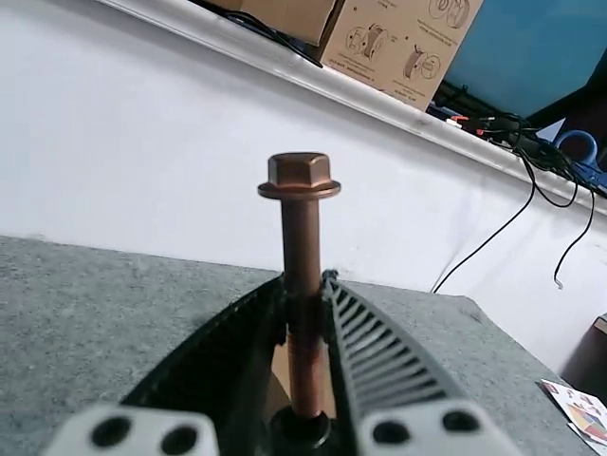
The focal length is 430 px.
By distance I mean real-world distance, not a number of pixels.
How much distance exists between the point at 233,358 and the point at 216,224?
0.433 m

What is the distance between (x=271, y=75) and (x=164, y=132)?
5.13 inches

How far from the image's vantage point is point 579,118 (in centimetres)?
95.1

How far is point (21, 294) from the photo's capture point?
1.179 feet

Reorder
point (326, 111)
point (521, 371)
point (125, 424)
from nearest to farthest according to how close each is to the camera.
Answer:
point (125, 424) → point (326, 111) → point (521, 371)

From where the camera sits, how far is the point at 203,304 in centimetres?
45.4

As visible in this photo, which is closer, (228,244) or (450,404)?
(450,404)

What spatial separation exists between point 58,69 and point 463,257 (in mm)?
628

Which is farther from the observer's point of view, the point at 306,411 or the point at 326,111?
the point at 326,111

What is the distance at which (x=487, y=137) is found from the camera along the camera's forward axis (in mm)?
613

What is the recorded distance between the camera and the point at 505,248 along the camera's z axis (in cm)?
73.6

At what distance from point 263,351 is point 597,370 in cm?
119.5

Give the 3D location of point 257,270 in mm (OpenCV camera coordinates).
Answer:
(-64, 57, 578)

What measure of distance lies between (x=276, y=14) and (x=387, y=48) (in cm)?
15.3

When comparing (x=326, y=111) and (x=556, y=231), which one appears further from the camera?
(x=556, y=231)

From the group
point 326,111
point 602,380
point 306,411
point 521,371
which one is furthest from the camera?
point 602,380

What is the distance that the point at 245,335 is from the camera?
0.109 metres

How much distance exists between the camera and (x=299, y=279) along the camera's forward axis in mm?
124

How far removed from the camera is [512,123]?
2.042 ft

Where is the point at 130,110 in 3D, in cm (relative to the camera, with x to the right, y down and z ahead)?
(-17.3, -11.6, 42.6)

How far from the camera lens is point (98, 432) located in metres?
0.073

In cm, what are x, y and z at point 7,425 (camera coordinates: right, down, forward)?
(-17.6, 11.7, 25.2)

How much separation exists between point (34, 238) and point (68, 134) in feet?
0.379
